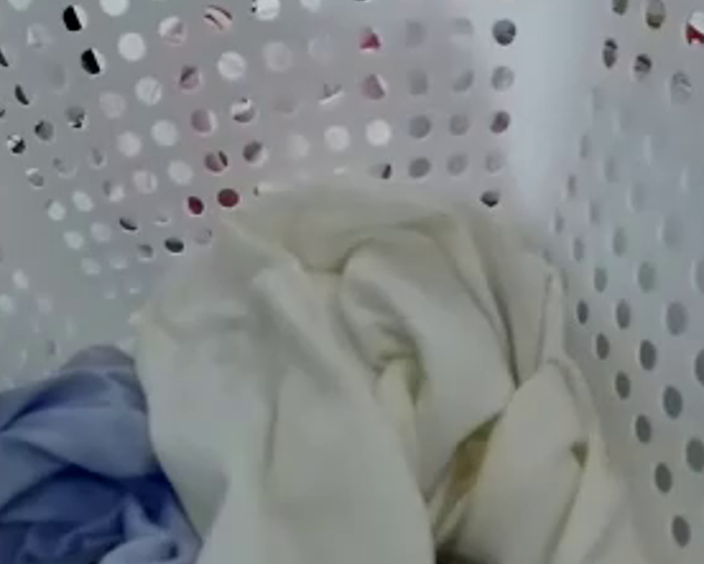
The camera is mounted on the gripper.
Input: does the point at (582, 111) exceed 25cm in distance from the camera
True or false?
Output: false
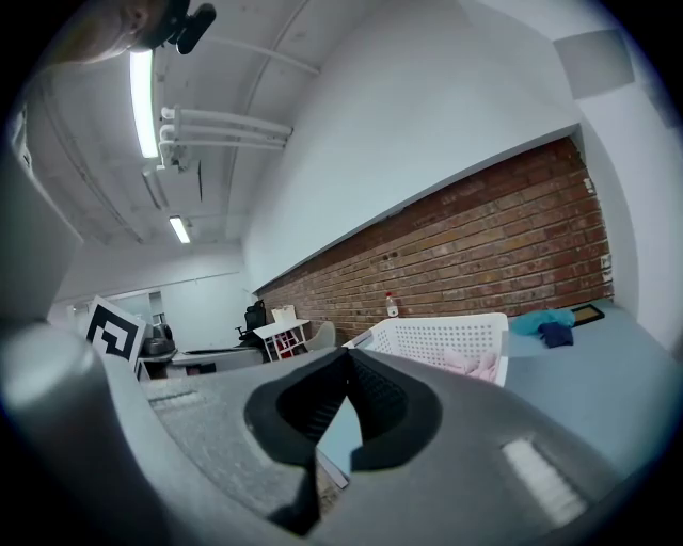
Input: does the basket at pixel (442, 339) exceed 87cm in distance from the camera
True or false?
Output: false
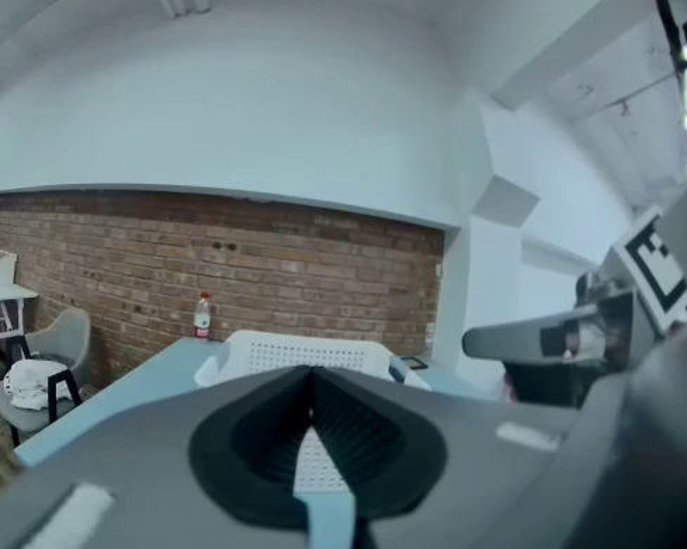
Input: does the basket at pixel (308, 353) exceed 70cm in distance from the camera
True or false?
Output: false
